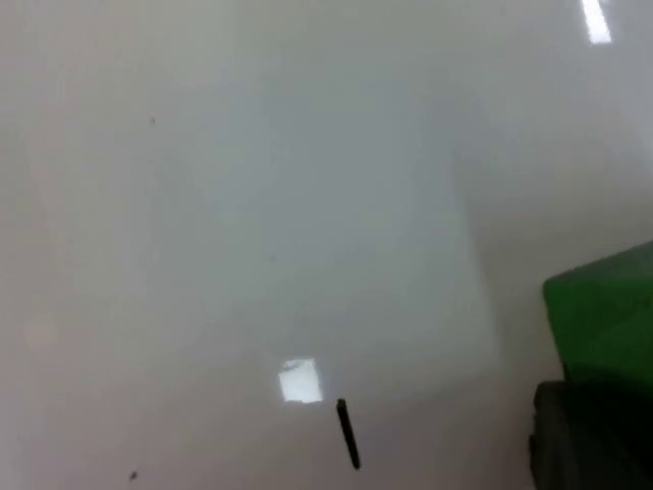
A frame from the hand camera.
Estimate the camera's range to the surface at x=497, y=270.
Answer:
Around 13.1 cm
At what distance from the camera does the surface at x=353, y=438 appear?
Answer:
Around 11.5 cm
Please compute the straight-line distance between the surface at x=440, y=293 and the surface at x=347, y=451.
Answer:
Around 3.6 cm
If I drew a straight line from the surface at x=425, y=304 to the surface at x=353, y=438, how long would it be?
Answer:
Around 2.9 cm
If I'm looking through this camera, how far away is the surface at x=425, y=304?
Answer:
Around 12.3 cm
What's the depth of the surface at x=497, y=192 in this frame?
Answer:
Around 13.3 cm
